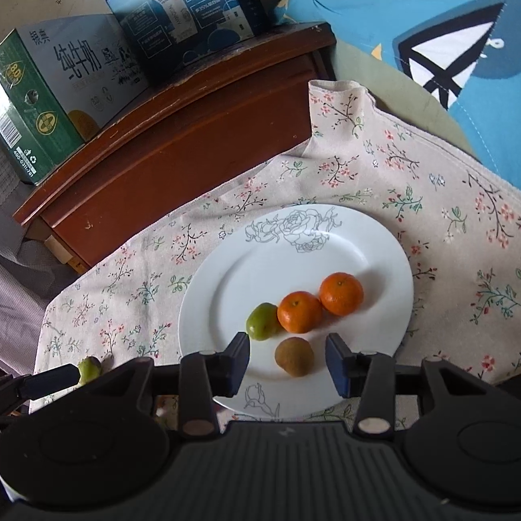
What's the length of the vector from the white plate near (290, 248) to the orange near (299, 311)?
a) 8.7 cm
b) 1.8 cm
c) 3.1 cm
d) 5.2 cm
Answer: a
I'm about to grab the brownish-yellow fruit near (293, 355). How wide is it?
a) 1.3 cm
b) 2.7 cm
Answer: b
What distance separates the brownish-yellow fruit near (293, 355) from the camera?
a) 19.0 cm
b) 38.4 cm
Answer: a
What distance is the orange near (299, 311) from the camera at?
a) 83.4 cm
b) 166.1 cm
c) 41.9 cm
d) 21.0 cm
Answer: d
